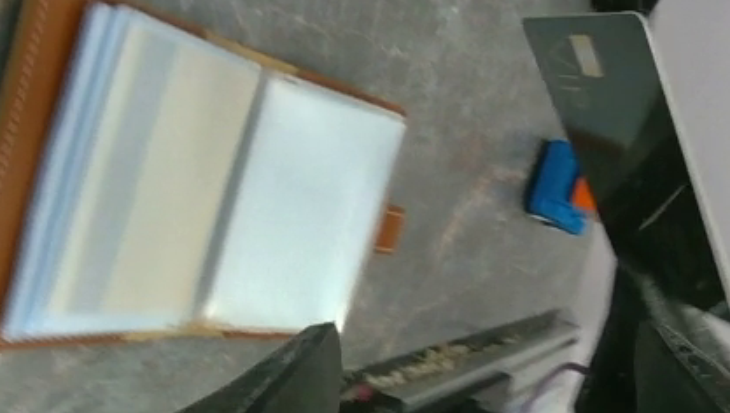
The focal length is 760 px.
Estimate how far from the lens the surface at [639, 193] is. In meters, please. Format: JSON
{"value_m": 0.191}
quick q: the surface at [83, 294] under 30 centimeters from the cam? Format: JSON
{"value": true}
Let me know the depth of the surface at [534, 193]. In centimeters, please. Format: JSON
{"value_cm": 53.4}
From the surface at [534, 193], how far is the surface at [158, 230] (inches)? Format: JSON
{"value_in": 13.3}
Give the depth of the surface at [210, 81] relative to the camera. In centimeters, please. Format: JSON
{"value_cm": 25.3}
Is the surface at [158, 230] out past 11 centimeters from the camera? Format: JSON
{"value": true}
